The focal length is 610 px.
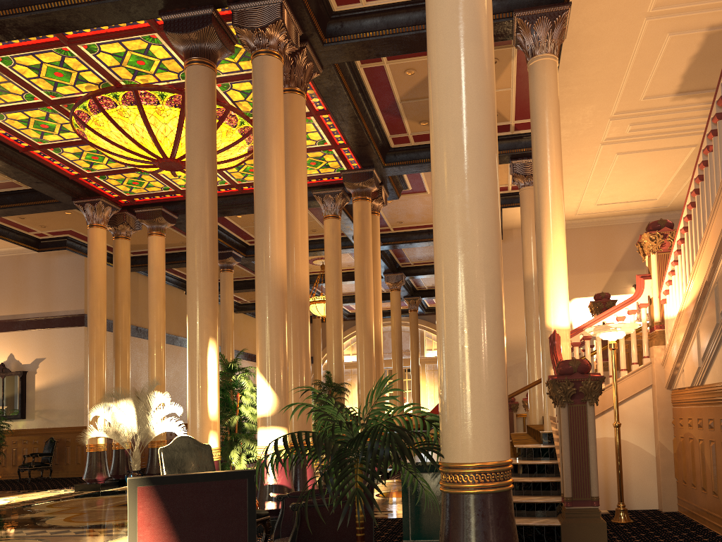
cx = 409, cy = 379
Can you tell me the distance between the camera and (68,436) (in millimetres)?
16298

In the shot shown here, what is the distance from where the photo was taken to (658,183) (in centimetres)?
1416

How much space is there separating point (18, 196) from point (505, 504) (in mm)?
13732

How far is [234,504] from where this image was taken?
3293 millimetres

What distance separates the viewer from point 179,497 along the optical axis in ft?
10.5

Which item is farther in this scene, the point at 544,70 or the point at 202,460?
the point at 544,70

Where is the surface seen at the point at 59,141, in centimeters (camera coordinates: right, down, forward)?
(-609, -411, 1057)

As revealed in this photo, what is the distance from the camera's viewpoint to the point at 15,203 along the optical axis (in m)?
12.7

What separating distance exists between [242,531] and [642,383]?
5199 millimetres

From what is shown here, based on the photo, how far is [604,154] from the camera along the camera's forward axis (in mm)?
12427

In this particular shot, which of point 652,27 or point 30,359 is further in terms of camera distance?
point 30,359

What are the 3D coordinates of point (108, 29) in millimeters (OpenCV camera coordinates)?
(-3828, -4398, 7687)

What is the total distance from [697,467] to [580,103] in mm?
7015

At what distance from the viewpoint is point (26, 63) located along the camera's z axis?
832 cm

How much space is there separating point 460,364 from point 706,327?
353cm

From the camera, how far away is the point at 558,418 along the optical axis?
556 centimetres

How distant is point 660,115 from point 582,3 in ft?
12.3

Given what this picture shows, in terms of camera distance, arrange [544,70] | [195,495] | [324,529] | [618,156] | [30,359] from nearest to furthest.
[195,495] → [324,529] → [544,70] → [618,156] → [30,359]

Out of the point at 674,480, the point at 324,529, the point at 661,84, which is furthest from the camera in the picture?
the point at 661,84

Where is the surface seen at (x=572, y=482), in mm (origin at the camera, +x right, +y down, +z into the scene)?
(1416, 875, 5259)

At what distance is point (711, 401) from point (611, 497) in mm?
1939

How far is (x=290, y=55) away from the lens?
769cm

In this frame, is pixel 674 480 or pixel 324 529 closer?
pixel 324 529
